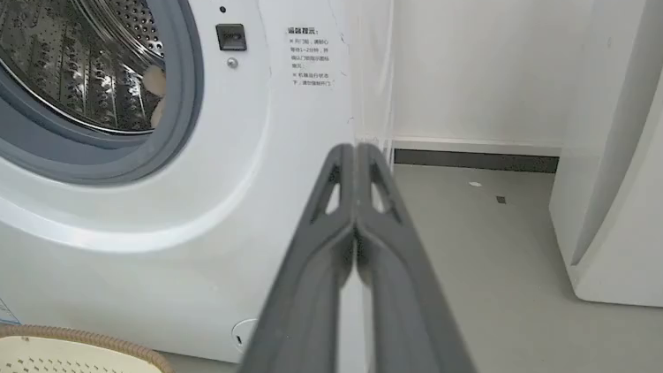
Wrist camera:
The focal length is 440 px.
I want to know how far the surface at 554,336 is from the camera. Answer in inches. 25.1in.
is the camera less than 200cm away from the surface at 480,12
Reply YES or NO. YES.
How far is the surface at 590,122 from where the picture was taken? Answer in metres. 0.580m.
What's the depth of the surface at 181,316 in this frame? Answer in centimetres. 57.5cm.
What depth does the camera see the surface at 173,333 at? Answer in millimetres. 606mm.
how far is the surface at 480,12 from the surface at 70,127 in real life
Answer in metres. 0.668m.
